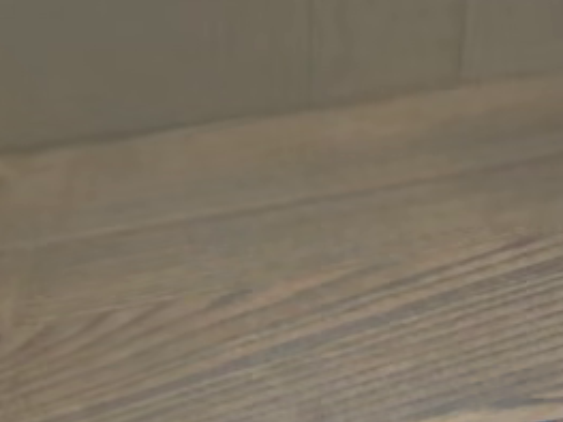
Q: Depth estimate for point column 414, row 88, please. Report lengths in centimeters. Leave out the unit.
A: 67.5
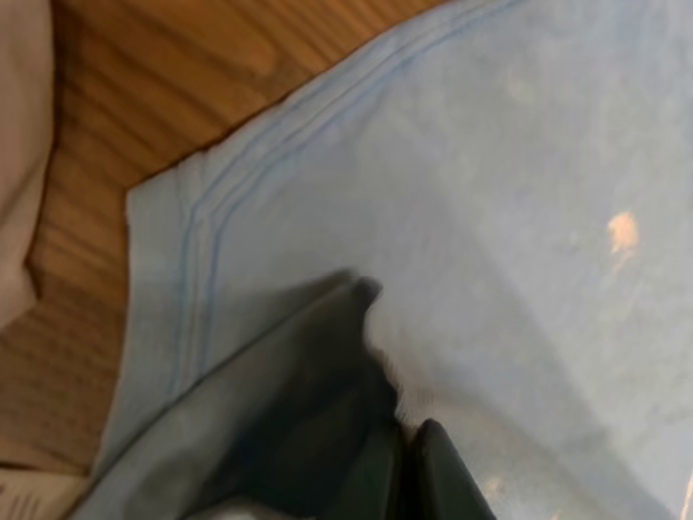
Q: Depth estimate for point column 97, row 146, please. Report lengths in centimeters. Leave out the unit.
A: 14.1
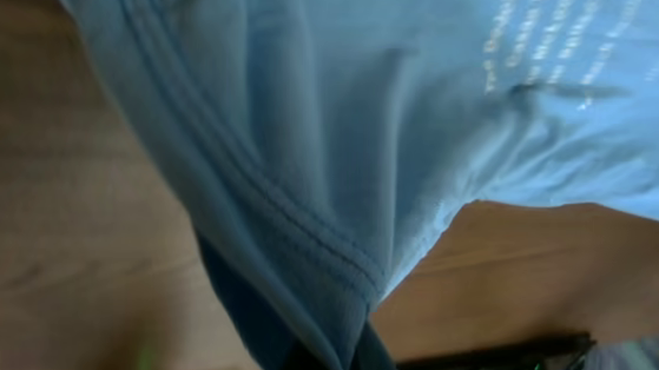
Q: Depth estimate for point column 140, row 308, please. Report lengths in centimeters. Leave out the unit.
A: 29.5
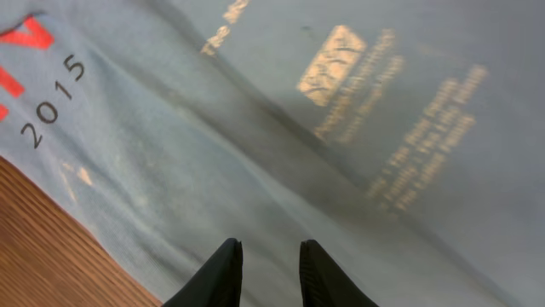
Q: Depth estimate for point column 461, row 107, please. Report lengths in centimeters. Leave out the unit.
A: 14.1
